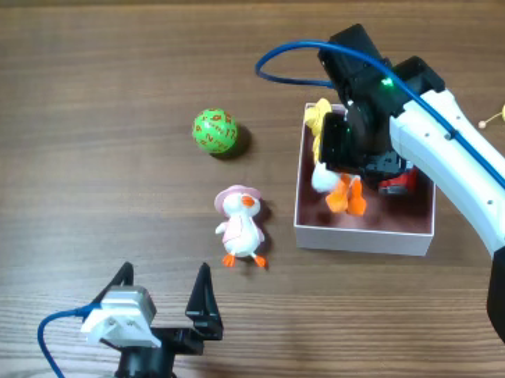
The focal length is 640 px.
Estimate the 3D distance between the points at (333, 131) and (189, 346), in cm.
30.9
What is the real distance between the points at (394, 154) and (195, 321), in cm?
31.6
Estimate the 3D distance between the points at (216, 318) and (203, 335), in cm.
2.4
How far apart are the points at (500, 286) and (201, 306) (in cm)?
32.9
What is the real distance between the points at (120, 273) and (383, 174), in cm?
34.2
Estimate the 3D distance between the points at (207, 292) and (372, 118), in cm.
28.3
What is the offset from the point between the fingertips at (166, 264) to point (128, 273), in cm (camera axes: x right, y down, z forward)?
-4.7, 1.0, 0.8
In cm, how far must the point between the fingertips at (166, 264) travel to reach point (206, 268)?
5.2
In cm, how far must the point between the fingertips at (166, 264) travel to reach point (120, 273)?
5.3
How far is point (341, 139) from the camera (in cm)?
78.3
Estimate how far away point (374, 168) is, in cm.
78.7
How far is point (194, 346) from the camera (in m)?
0.707
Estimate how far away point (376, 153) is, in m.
0.742
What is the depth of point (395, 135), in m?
0.608
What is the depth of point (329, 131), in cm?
78.1
